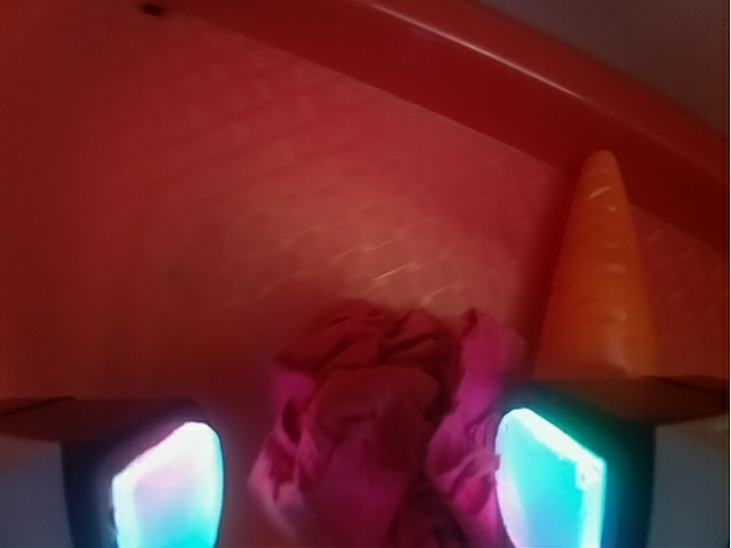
1. distance camera the spot at (202, 300)
0.088 m
2. What's the distance between the orange toy carrot near (594, 275) and the spot at (271, 61)?
0.091 m
3. Tell me the distance from the viewpoint to the spot at (441, 250).
0.090 m
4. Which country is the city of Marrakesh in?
Marrakesh is in Morocco.
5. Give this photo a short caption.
Gripper over a red tray
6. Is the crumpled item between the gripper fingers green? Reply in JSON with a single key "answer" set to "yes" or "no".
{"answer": "no"}
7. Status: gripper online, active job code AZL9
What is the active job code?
The active job code is AZL9.
8. the orange-red tray near (286, 207) further than 0.06 m from cam
(Y/N)
Y
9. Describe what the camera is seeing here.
A crumpled pink piece of paper or cloth lies on a textured red tray, next to an orange cone-shaped object that looks like a toy carrot. Two gripper fingers with glowing, bluish-white tips reach in from the bottom corners. The picture is dim and a little blurry.
